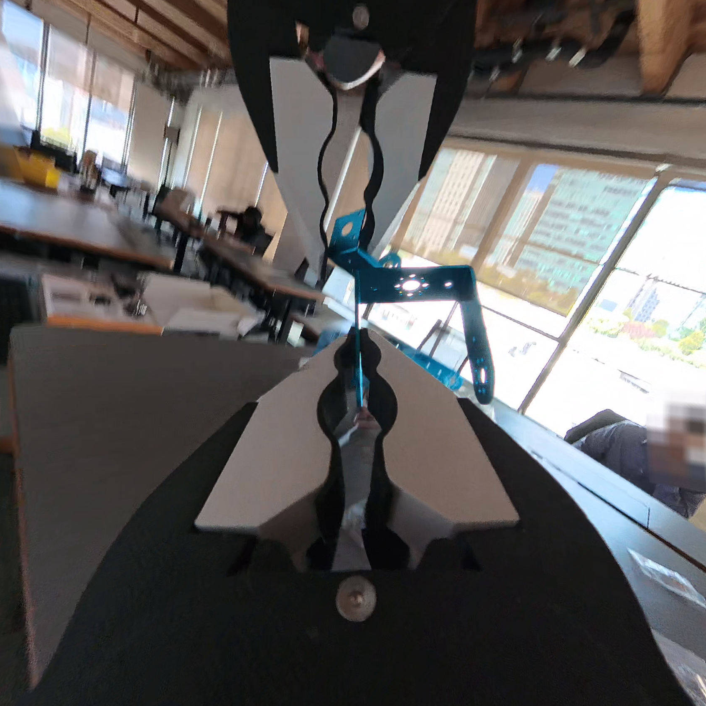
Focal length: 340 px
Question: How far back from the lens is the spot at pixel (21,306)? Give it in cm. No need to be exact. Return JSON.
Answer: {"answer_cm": 109}

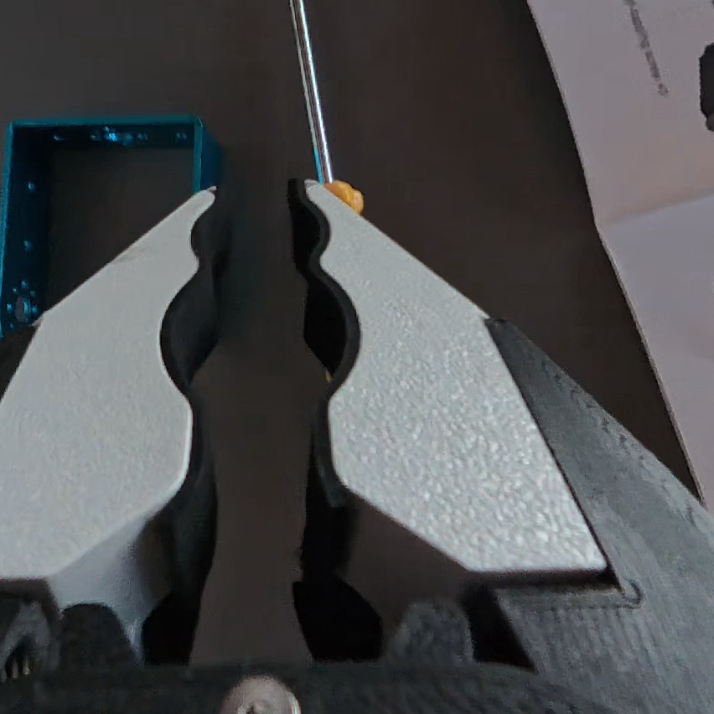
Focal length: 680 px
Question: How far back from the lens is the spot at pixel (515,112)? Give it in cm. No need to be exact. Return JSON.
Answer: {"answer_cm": 19}

